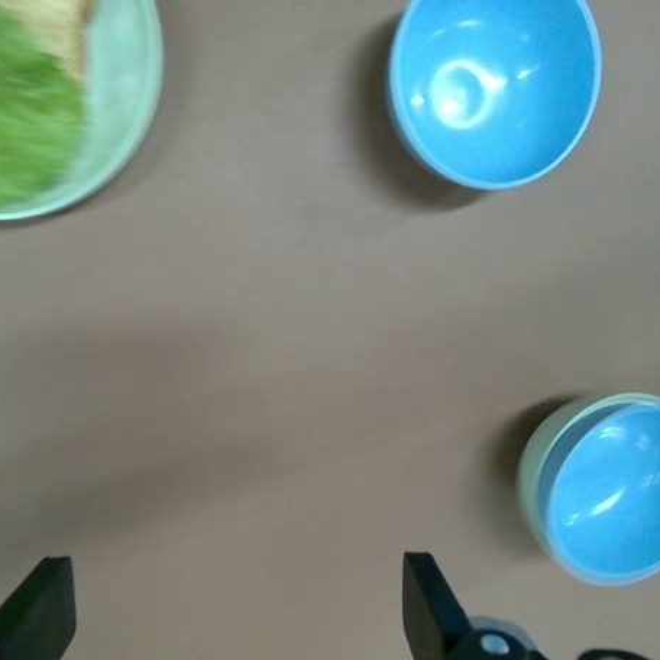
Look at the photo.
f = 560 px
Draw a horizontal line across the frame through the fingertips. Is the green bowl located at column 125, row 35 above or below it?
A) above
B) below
A
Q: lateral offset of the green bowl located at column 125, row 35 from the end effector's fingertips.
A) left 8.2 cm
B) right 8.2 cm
A
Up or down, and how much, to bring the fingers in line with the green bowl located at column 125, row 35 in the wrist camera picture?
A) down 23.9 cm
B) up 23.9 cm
B
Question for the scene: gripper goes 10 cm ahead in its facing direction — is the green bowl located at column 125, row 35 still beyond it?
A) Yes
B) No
A
